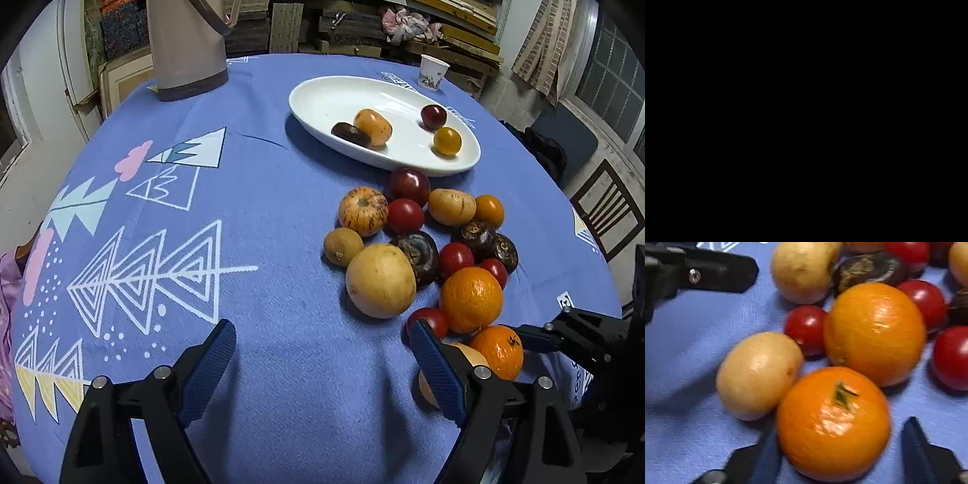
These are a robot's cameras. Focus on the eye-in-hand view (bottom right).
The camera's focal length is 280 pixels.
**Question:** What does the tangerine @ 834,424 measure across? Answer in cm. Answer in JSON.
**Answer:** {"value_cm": 4.3}

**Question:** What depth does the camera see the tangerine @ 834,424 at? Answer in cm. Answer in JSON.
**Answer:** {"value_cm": 9.4}

